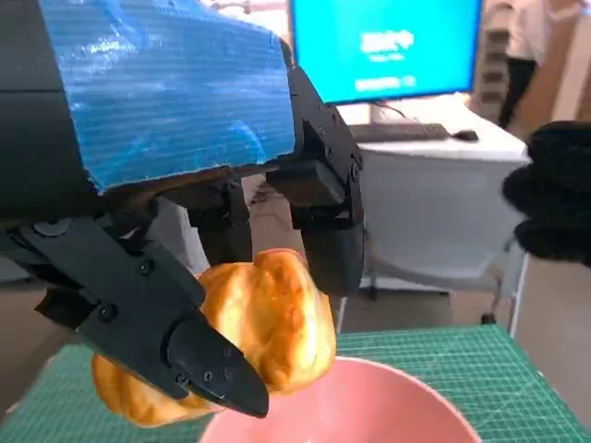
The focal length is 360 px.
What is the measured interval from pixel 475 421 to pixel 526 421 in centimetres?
5.1

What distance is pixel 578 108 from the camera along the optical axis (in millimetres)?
3255

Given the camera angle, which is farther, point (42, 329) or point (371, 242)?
point (42, 329)

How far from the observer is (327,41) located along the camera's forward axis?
1.091m

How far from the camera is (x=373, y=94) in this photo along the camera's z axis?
3.889 feet

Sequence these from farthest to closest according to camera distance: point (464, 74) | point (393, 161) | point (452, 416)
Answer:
point (464, 74)
point (393, 161)
point (452, 416)

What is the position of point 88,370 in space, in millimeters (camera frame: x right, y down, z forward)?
(-252, 179, 438)

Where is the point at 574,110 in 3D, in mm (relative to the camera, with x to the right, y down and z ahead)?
(2578, -1045, 3294)

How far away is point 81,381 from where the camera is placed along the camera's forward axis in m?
0.423

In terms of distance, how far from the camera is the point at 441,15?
1109mm

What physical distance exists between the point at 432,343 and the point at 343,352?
0.377 feet

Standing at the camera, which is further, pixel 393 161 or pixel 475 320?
pixel 475 320

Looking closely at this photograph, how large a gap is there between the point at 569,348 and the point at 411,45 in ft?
4.066

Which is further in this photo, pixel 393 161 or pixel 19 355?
pixel 19 355

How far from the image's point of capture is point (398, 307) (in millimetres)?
1451

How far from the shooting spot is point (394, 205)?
38.22 inches

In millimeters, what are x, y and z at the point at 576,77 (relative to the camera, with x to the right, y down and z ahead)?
(2558, -1331, 3250)

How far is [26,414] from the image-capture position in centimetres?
38.5

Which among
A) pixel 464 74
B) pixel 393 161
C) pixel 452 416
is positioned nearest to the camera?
pixel 452 416

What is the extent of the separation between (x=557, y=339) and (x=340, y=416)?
4.774 feet

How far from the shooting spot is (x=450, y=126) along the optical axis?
4.178 feet

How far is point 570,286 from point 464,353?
1.635 m

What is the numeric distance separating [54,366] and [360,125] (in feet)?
3.655
